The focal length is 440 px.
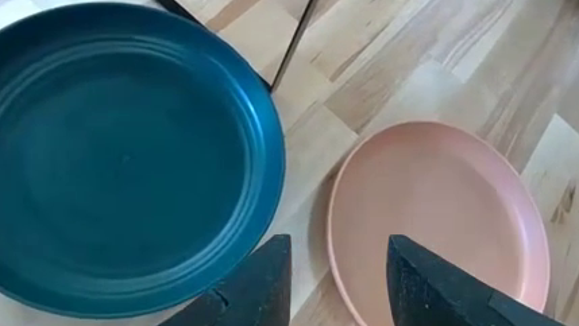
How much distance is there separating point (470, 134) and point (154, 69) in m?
0.25

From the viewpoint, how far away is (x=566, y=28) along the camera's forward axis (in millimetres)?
468

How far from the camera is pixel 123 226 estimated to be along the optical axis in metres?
0.27

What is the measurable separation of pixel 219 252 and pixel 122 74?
0.14m

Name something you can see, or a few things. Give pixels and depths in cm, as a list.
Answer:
- dark slate plate [99,156]: 27.9 cm
- tan plate [439,222]: 34.1 cm

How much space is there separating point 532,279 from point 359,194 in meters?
0.16

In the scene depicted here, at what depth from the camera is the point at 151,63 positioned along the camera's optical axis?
303mm

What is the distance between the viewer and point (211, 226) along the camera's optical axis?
0.28m

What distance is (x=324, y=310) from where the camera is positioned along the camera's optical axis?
0.29m

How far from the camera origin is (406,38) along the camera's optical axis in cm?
39.7

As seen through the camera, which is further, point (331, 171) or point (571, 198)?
point (571, 198)

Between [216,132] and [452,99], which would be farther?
[452,99]

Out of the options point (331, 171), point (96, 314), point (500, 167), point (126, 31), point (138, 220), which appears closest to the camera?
point (96, 314)

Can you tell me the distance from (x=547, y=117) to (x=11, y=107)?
443 millimetres

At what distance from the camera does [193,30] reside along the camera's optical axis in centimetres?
30.1

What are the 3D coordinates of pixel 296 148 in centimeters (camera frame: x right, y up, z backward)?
(0.5, 1.0, -32.9)

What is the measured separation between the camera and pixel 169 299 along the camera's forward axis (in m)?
0.25

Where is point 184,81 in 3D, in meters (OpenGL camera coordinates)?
(-0.072, 0.056, -0.307)
